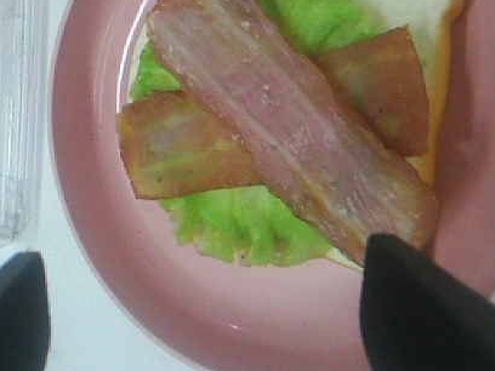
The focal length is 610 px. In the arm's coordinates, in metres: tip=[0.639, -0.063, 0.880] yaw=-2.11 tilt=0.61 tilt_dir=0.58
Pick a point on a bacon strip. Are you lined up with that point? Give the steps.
Bacon strip: at (353, 188)
Where the gripper would land if lowered vertically: (340, 196)
Offset right in the picture ≈ 0.004 m
Offset up in the picture ≈ 0.003 m
Picture right, in the arm's axes = (cos(yaw), sin(yaw)) = (cos(-2.11), sin(-2.11)) = (-0.513, -0.858)
Picture up, in the arm's axes = (-sin(yaw), cos(yaw)) = (0.858, -0.513)
Move = offset right × picture right + offset up × picture up = 0.004 × (-0.513, -0.858) + 0.003 × (0.858, -0.513) = (0.001, -0.005) m
Goal = tip + move = (0.639, -0.063) + (0.001, -0.005) = (0.640, -0.068) m
Length of the move = √(0.001² + (-0.005)²) = 0.005 m
Lined up (within 0.02 m)? 0.005 < 0.02, so yes
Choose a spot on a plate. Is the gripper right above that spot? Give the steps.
Plate: at (274, 327)
Where the gripper would land if lowered vertically: (340, 196)
Offset right in the picture ≈ -0.034 m
Offset up in the picture ≈ -0.066 m
Picture right, in the arm's axes = (cos(yaw), sin(yaw)) = (cos(-2.11), sin(-2.11)) = (-0.513, -0.858)
Picture up, in the arm's axes = (-sin(yaw), cos(yaw)) = (0.858, -0.513)
Move = offset right × picture right + offset up × picture up = -0.034 × (-0.513, -0.858) + (-0.066) × (0.858, -0.513) = (-0.039, 0.063) m
Goal = tip + move = (0.639, -0.063) + (-0.039, 0.063) = (0.600, 0.000) m
Length of the move = √((-0.039)² + 0.063²) = 0.074 m
Lined up (within 0.02 m)? 0.074 ≥ 0.02, so no
